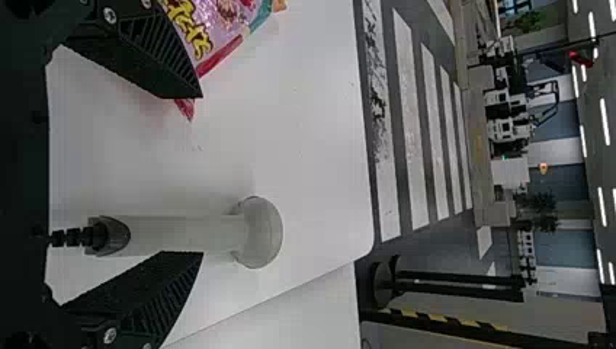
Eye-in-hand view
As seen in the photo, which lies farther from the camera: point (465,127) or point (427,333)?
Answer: point (465,127)
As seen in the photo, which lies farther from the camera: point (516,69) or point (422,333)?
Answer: point (516,69)
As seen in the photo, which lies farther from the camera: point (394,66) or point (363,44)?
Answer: point (394,66)
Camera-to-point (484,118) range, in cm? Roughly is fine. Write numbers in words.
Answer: seven hundred twenty-nine centimetres
